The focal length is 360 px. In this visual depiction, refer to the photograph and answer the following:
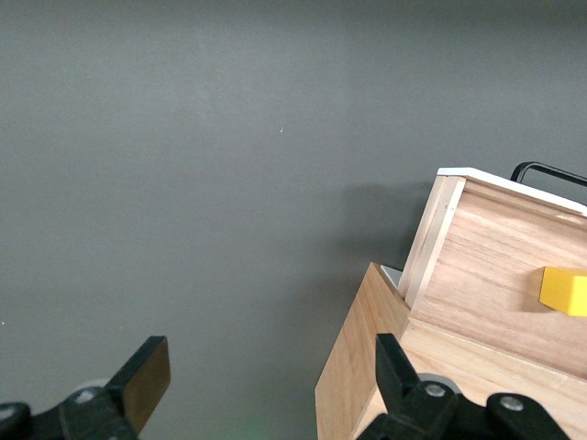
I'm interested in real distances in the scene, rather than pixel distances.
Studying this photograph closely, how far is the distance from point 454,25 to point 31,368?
89.9 cm

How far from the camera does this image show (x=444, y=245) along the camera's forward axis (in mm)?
445

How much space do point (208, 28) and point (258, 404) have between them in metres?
0.63

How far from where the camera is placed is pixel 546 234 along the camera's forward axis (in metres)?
0.44

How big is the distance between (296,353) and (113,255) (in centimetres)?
35.2

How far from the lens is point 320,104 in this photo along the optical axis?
53.2cm

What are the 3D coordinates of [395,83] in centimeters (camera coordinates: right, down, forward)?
(14.7, -20.8, 52.5)

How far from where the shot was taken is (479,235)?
0.44m

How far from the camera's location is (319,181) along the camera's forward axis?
21.91 inches

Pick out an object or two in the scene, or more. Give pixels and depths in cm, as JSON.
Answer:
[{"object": "drawer", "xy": [499, 266], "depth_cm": 44.8}]

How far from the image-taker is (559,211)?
39.3 cm

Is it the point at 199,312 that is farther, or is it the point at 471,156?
the point at 199,312

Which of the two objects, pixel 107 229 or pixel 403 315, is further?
pixel 107 229

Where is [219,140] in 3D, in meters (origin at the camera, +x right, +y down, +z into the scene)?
(-0.118, -0.128, 0.545)

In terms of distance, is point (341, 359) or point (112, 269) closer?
point (341, 359)

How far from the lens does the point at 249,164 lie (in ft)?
1.81

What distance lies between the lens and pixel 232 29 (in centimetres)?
51.2

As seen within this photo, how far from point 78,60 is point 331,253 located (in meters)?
0.48
